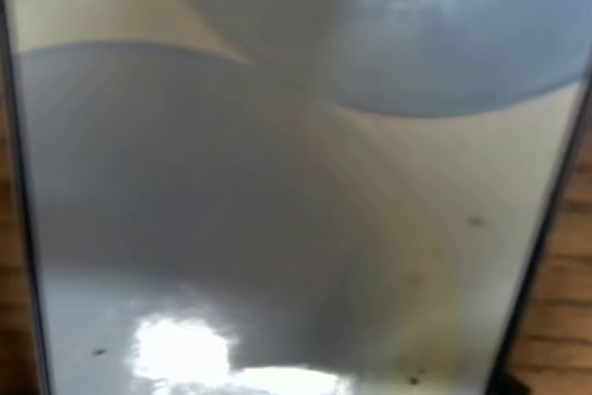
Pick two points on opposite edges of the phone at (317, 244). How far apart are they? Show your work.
Physical span ≈ 7.7 cm
Endpoints: (27, 244), (541, 244)
Apparent span = 541 - 27 = 514 px
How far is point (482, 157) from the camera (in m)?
0.066
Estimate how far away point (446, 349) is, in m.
0.078
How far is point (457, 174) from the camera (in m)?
0.067
